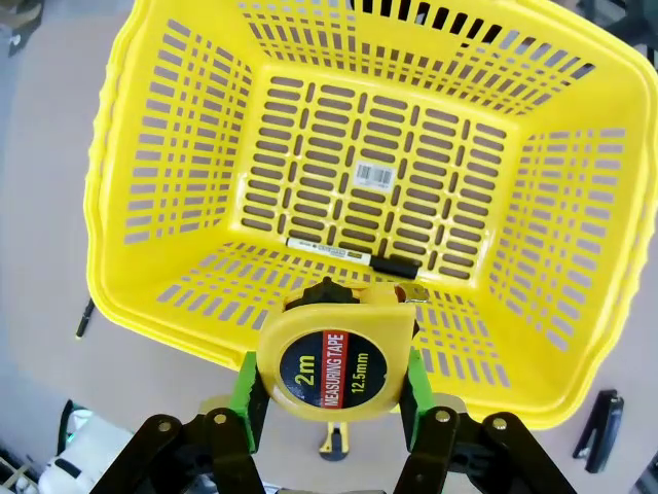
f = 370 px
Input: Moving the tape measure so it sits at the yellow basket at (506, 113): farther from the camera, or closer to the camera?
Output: farther
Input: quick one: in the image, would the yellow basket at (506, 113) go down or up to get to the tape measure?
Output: down
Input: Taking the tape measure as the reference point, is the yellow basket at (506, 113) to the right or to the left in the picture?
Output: right
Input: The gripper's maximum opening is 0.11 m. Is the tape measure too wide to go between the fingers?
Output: No.
